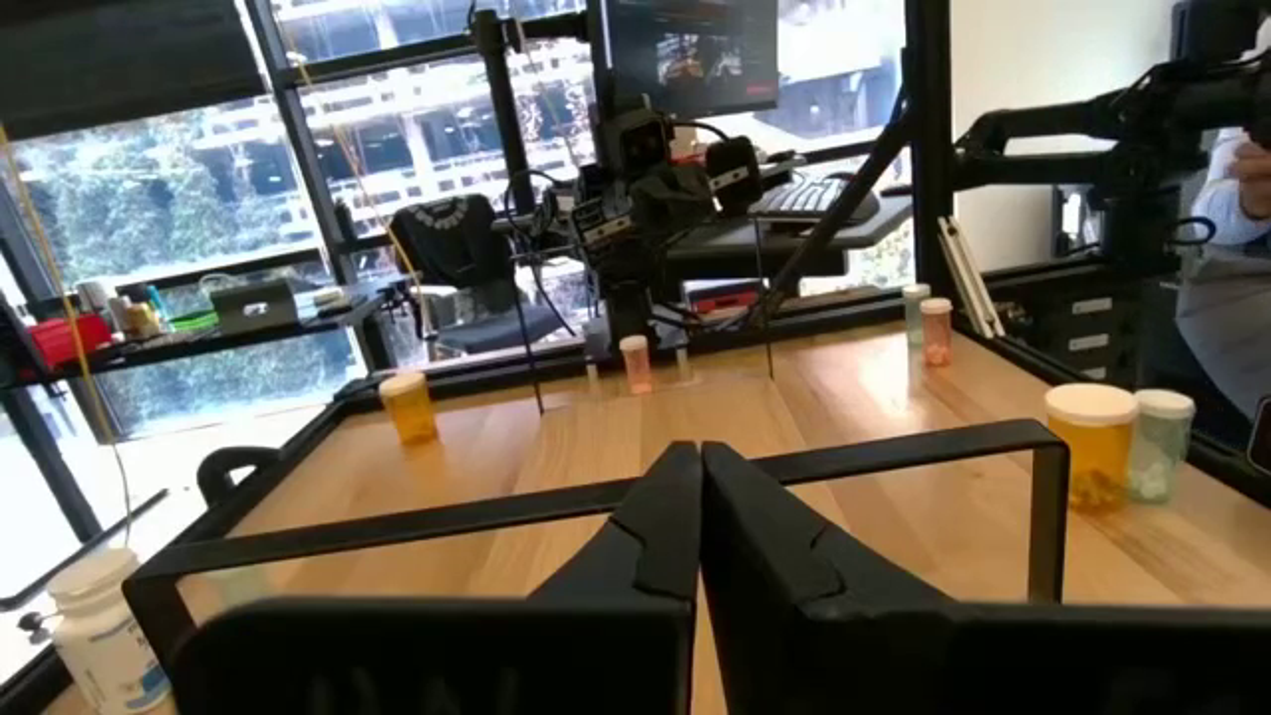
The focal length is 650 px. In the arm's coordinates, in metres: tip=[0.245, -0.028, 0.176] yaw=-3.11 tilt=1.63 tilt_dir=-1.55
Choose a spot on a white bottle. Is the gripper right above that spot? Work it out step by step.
White bottle: pixel (100, 638)
Spot straight below the gripper: below the picture
Error right in the picture ≈ -0.323 m
Error up in the picture ≈ 0.183 m
Picture right, in the arm's axes = (cos(yaw), sin(yaw)) = (cos(-3.11), sin(-3.11)) = (-1.000, -0.032)
Picture up, in the arm's axes = (-sin(yaw), cos(yaw)) = (0.032, -1.000)
Move = error right × picture right + error up × picture up = -0.323 × (-1.000, -0.032) + 0.183 × (0.032, -1.000) = (0.329, -0.173) m
Goal = tip + move = (0.245, -0.028) + (0.329, -0.173) = (0.574, -0.201) m
Distance to move = √(0.329² + (-0.173)²) = 0.372 m
Lined up (within 0.02 m)? 0.372 ≥ 0.02, so no
